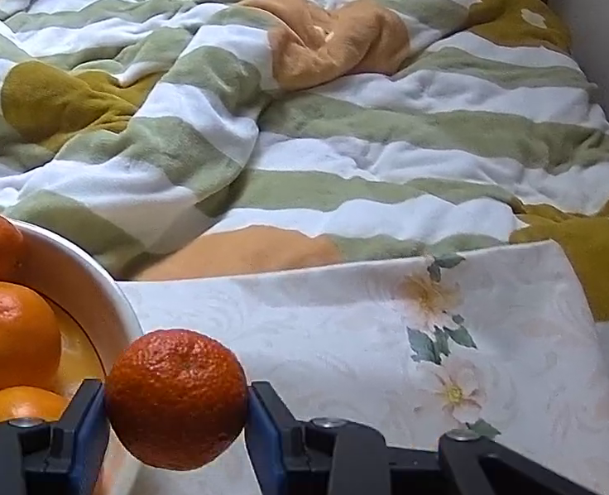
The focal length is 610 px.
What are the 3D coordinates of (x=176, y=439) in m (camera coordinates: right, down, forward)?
(-0.026, 0.040, 0.123)

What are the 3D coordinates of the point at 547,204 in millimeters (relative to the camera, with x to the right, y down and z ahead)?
(273, -47, 649)

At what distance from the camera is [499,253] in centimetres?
33.3

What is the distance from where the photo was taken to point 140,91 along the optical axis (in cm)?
68.6

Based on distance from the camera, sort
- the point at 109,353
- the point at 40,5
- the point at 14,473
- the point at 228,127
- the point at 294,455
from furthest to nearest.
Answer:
the point at 40,5, the point at 228,127, the point at 109,353, the point at 294,455, the point at 14,473

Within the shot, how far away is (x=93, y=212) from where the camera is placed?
484mm

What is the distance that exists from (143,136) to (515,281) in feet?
1.16

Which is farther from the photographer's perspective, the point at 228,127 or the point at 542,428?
the point at 228,127

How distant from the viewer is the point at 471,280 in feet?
1.07

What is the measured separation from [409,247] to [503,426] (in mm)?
261

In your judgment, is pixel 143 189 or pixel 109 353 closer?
pixel 109 353

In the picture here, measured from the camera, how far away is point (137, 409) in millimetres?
122

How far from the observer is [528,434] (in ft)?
0.89

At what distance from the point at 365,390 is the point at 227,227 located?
1.007ft

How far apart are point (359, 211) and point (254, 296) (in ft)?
0.87

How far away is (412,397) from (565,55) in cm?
75.1

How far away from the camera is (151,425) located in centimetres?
12.2

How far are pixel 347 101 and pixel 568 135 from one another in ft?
0.93

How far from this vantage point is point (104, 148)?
53.5cm

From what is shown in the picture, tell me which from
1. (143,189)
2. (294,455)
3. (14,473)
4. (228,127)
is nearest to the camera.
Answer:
(14,473)

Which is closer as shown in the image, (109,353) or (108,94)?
(109,353)

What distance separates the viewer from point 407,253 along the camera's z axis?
0.52 meters

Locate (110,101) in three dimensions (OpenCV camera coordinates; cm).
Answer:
(-20.1, -15.6, 61.7)
